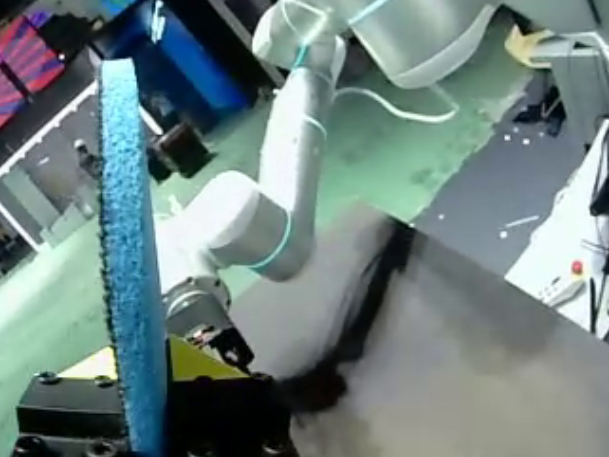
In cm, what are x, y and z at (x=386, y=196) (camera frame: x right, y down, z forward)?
(51.2, -18.6, 245.8)

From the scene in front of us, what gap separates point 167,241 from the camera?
46.2cm

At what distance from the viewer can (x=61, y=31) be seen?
203.98 inches

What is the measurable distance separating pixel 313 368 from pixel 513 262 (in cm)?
118.3

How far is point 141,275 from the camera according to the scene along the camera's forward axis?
65mm

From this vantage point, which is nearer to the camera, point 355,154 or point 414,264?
point 414,264

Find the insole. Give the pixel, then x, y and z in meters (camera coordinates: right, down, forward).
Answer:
(129,306), at (-0.030, 0.014, 0.064)

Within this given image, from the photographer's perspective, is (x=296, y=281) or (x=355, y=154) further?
(x=355, y=154)

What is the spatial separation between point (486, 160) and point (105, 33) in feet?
20.012

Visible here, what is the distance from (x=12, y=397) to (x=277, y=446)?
4248 mm

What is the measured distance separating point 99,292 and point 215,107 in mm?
3694

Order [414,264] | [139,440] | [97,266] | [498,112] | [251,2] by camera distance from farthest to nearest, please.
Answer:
[251,2] > [97,266] > [498,112] > [414,264] > [139,440]

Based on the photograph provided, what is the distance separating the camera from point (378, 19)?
0.327 metres

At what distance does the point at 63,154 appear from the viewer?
6.001 metres

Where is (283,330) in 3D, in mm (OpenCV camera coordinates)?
(-36, 211, 822)

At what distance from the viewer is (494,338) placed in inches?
20.89

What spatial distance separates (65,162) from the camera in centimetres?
605.4

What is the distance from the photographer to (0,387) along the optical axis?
3.218 meters
